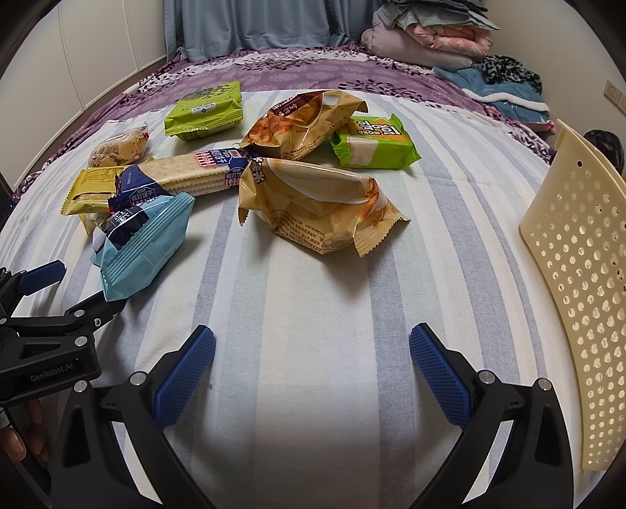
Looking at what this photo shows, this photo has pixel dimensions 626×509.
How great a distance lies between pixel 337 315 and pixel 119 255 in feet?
0.404

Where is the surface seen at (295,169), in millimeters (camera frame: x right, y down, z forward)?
(-8, -44, 113)

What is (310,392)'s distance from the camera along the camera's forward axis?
96mm

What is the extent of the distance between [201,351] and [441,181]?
0.696 feet

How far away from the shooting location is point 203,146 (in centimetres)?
21.4

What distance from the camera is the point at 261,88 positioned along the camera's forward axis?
0.541 m

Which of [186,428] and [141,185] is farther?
[141,185]

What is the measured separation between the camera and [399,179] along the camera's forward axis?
178 millimetres

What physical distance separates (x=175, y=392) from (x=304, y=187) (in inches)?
4.31

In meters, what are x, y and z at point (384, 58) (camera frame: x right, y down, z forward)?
(0.355, -0.987, 0.842)

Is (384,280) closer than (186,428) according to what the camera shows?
No

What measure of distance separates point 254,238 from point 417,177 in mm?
140

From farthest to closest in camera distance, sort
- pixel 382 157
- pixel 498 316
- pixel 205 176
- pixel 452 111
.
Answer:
1. pixel 452 111
2. pixel 382 157
3. pixel 205 176
4. pixel 498 316

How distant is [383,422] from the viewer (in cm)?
8.6

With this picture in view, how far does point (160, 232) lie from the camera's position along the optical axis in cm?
11.7

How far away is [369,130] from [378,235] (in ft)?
0.365

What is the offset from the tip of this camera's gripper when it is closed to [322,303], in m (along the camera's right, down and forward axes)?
(0.004, -0.014, -0.008)

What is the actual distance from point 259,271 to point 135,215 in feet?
0.267

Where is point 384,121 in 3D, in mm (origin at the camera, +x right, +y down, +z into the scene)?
(67, -127, 191)

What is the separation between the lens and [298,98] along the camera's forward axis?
16.7 centimetres

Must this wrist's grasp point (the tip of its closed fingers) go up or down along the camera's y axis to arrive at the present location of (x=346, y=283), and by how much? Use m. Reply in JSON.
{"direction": "up", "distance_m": 0.023}

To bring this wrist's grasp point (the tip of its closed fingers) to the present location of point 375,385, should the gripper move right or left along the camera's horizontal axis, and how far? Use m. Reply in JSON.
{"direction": "right", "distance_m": 0.028}

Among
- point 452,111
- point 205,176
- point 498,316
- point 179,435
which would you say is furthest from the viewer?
point 452,111

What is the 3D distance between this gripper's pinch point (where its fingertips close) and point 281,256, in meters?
0.043

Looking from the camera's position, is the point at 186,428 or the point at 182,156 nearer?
the point at 186,428

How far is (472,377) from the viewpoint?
63mm

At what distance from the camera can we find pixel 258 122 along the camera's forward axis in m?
0.181
